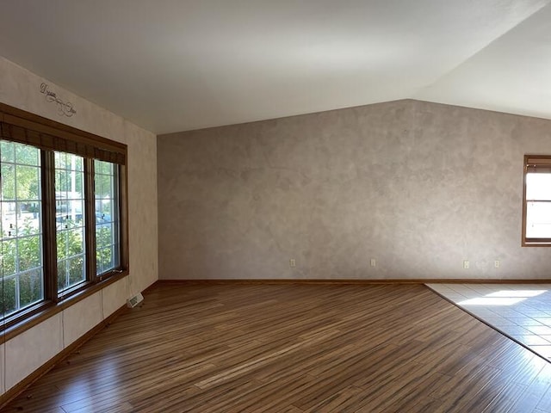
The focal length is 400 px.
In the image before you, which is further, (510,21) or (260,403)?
(510,21)

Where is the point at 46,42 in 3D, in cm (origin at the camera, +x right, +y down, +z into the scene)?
(-146, -104, 252)

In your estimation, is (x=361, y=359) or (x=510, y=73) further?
(x=510, y=73)

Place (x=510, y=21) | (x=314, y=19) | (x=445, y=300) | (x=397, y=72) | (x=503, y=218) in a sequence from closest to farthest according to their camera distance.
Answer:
(x=314, y=19), (x=510, y=21), (x=397, y=72), (x=445, y=300), (x=503, y=218)

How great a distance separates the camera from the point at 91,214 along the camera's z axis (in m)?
4.21

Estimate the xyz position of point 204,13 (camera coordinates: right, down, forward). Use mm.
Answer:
(-430, -1171, 2402)

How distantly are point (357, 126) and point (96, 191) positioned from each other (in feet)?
13.6

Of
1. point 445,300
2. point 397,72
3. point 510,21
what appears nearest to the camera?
point 510,21

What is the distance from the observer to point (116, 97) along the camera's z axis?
4.02 metres

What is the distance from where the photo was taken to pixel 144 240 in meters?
5.90

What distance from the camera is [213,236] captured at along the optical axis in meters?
6.59

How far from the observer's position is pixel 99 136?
4.26 metres

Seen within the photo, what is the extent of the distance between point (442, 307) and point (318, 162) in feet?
9.49

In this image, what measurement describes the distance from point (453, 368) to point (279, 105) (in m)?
3.86

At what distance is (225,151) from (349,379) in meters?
4.37

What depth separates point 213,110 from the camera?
206 inches

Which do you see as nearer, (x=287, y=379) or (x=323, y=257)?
(x=287, y=379)

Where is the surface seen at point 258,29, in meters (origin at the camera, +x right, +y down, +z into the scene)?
(-0.12, -1.24, 2.79)

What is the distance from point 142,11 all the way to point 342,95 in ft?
12.2

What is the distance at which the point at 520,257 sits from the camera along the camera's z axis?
6566 millimetres

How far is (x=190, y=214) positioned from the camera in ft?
21.6

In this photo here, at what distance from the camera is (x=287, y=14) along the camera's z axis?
8.58 ft

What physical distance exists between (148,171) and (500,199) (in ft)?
18.7
